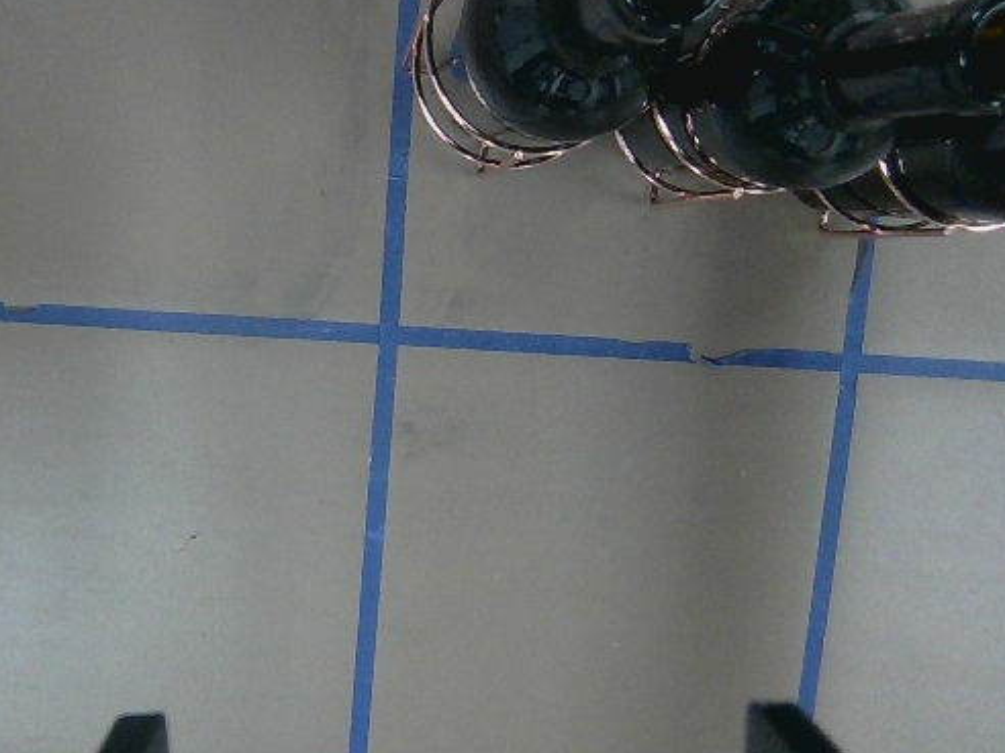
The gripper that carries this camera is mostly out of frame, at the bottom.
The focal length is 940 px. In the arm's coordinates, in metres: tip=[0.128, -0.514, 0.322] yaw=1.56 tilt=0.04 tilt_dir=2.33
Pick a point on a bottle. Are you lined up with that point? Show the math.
Bottle: at (809, 72)
Spot straight below the gripper: (388, 452)
Gap right in the picture ≈ 0.124 m
Gap up in the picture ≈ 0.142 m
Picture right, in the arm's axes = (cos(yaw), sin(yaw)) = (cos(1.56), sin(1.56)) = (0.011, 1.000)
Picture up, in the arm's axes = (-sin(yaw), cos(yaw)) = (-1.000, 0.011)
Move = gap right × picture right + gap up × picture up = 0.124 × (0.011, 1.000) + 0.142 × (-1.000, 0.011) = (-0.141, 0.126) m
New position = tip + move = (0.128, -0.514) + (-0.141, 0.126) = (-0.013, -0.388) m
Distance to move = √((-0.141)² + 0.126²) = 0.189 m
Lined up (within 0.02 m)? 0.189 ≥ 0.02, so no
